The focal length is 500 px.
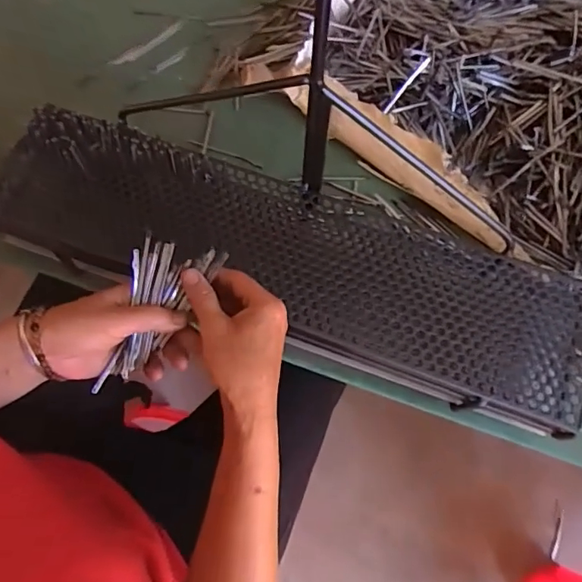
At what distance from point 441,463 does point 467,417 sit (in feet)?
2.08

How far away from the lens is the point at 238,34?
2.302ft

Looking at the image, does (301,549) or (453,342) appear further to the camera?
(301,549)

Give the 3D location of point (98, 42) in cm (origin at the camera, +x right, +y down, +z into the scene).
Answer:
(-27.0, -35.0, 69.4)

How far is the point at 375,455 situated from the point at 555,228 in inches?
28.25

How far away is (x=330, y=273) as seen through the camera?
48.1cm

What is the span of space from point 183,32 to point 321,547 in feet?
3.23

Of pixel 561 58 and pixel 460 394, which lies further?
pixel 561 58

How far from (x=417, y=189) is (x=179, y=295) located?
32.1 centimetres

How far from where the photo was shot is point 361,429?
3.796 ft

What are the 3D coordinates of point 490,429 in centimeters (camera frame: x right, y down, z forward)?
(20.8, 14.4, 51.8)

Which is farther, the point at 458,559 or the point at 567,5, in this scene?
the point at 458,559

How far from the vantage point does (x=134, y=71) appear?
26.62 inches

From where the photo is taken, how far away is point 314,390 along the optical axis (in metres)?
0.60

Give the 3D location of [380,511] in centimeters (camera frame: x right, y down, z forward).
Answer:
(18.8, 46.6, 105.1)

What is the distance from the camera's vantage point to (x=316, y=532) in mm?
1049

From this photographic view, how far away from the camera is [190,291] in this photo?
1.308 feet

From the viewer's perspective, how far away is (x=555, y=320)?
0.47 meters

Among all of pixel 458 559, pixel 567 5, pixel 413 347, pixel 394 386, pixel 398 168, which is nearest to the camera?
pixel 413 347

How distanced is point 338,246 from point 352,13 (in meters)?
0.38

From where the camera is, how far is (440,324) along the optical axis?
1.516ft

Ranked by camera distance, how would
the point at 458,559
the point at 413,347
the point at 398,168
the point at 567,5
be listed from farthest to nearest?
the point at 458,559 > the point at 567,5 > the point at 398,168 > the point at 413,347

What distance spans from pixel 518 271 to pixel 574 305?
6.1 centimetres
